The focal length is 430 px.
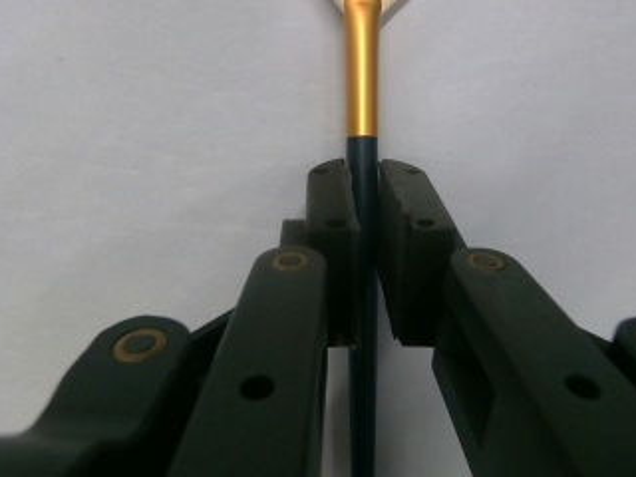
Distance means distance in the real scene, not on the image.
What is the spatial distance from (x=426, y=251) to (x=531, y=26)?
69 mm

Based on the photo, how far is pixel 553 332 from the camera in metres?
0.06

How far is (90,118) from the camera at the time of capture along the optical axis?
0.349 ft

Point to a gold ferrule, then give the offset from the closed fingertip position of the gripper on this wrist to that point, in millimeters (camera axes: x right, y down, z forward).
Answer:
[362,80], offset (1, -32, -9)

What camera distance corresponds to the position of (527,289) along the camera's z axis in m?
0.07

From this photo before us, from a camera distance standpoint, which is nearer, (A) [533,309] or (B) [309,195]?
(A) [533,309]

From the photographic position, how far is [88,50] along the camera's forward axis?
105 millimetres

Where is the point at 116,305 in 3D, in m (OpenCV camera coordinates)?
(-0.050, 0.017, 0.109)

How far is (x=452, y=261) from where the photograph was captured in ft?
0.26

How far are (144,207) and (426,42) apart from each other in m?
0.08

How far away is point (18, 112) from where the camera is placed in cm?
10.6

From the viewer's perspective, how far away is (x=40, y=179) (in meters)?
0.11

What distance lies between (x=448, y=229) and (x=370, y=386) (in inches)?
1.66

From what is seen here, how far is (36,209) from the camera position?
0.352 ft

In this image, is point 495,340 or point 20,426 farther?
point 20,426

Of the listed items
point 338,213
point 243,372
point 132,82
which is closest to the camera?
point 243,372

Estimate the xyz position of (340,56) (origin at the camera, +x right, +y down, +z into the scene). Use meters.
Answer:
(0.006, -0.045, 0.106)

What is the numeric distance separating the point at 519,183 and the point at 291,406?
0.09m
